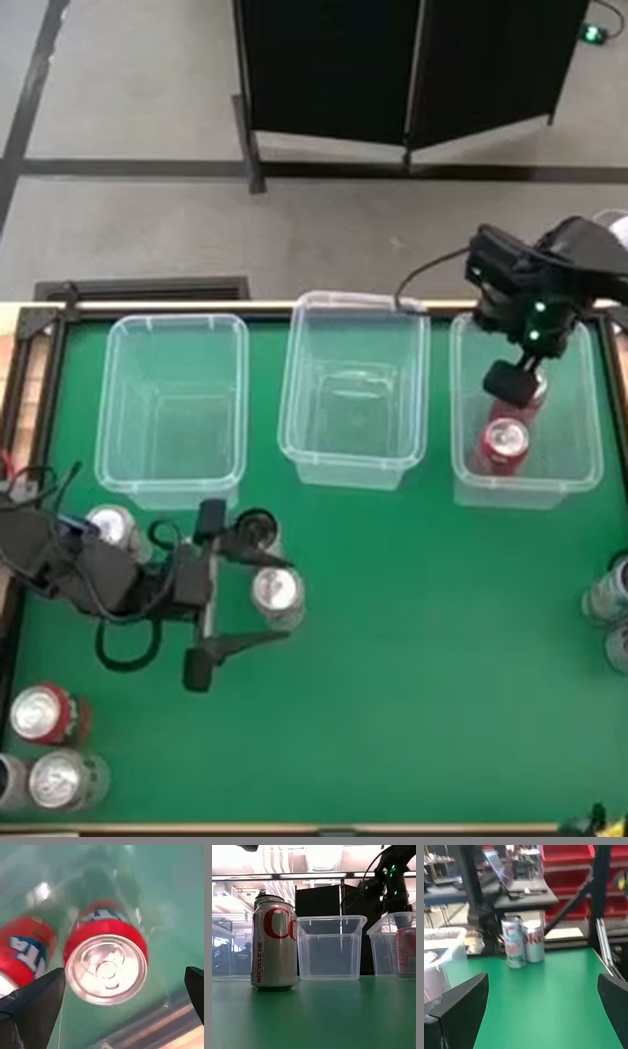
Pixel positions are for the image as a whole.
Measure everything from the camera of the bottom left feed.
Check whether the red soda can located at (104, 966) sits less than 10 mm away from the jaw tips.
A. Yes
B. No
B. No
